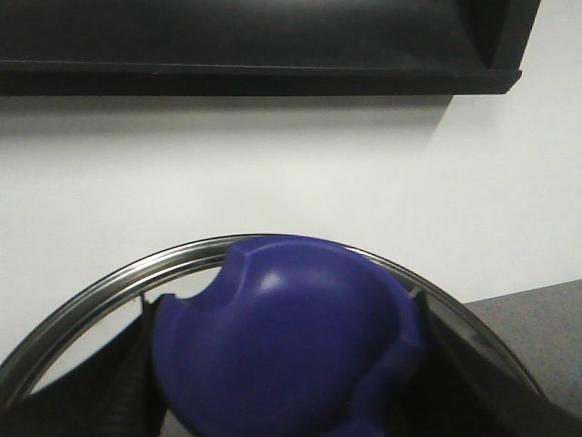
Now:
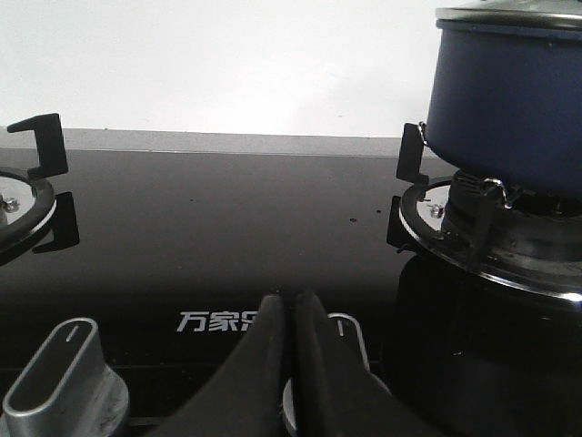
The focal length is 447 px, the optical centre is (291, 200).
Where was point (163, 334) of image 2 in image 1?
out of view
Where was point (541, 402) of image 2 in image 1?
out of view
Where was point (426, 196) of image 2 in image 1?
out of view
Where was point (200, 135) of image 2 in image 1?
out of view
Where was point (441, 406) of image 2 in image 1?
out of view
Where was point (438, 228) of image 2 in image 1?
out of view
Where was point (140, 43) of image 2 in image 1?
out of view
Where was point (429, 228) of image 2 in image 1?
out of view
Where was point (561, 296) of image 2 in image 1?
out of view
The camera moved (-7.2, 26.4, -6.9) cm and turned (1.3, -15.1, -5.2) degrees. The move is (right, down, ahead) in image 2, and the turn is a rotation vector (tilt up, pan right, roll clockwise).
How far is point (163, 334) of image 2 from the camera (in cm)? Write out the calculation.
Same point in image 1: out of view, so can't triangulate
Estimated depth ≈ 22.0 cm
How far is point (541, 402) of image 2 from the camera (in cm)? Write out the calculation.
Same point in image 1: out of view, so can't triangulate
Estimated depth ≈ 19.5 cm
